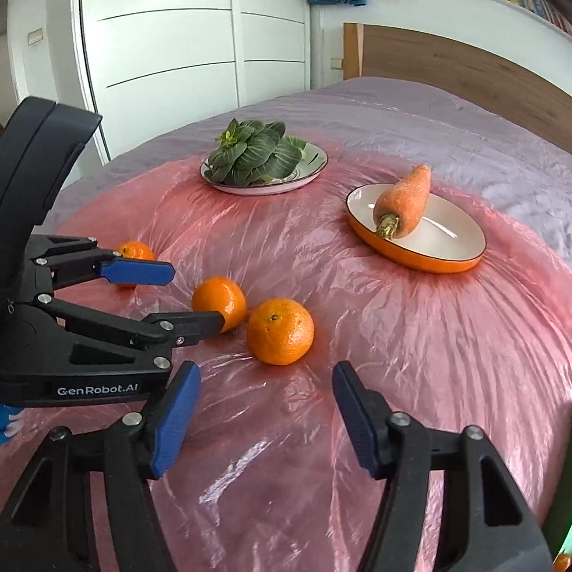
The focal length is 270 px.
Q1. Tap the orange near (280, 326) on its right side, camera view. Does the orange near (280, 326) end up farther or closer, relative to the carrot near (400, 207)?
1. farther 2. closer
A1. 1.

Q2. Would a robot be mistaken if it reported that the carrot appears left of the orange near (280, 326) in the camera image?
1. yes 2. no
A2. 1.

